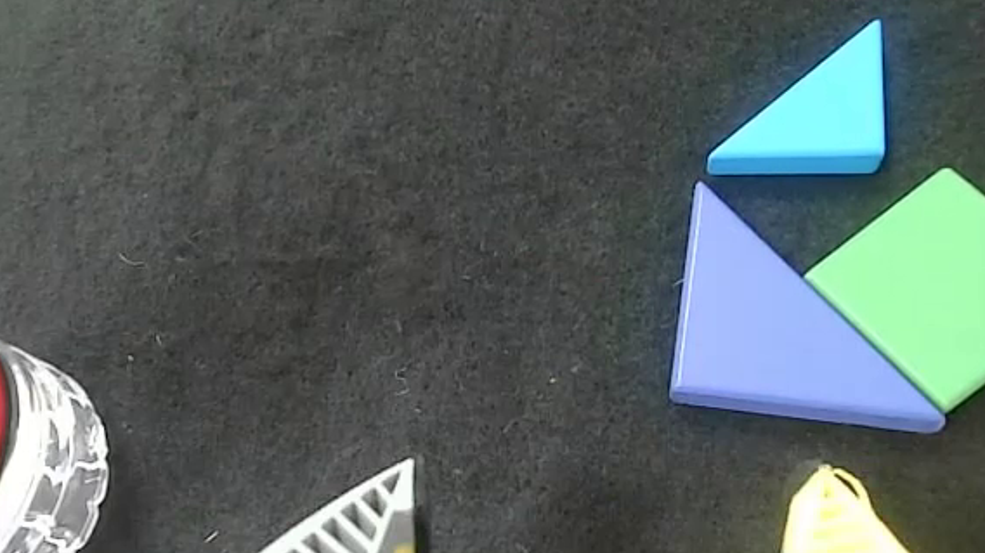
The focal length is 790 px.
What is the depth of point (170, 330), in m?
0.19
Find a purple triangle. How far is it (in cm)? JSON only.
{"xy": [763, 340], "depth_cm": 14.7}
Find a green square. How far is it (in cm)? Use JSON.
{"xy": [937, 286], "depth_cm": 14.3}
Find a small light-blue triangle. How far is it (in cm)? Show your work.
Location: (817, 113)
Endpoints: (787, 88), (857, 174)
Span in the image = sqrt((857 - 787)**2 + (174 - 88)**2) = 111 px
Physical span ~ 2.3 cm
Distance = focal length * physical span / span in the image = 790 * 2.3 / 111 = 16.4 cm
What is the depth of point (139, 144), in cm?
21.0
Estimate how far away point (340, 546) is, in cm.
10.4
